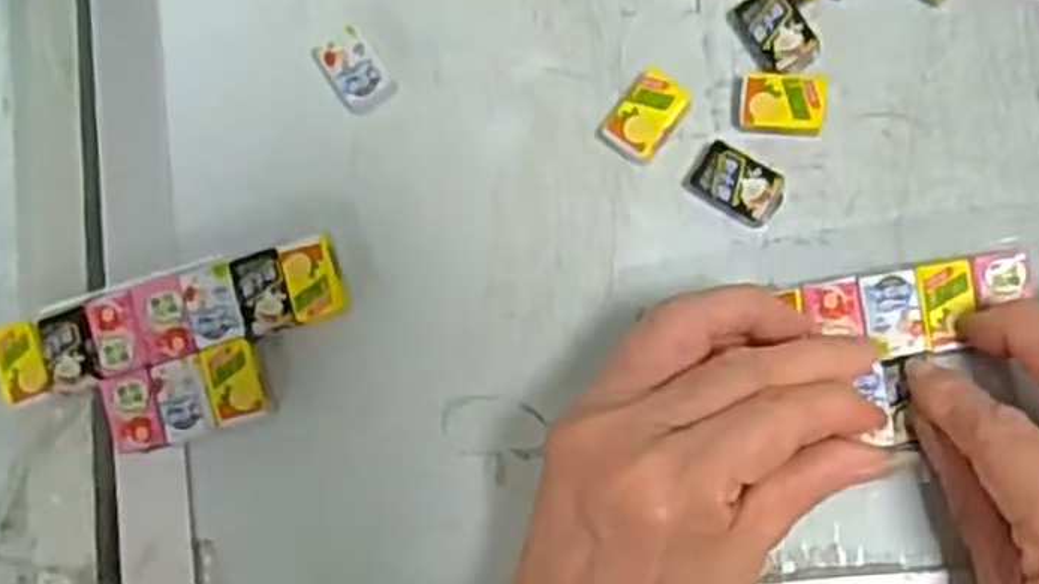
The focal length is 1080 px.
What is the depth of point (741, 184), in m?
0.327
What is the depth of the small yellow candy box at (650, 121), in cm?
33.5
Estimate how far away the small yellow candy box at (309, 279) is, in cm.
34.3
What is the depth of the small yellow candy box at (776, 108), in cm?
33.1
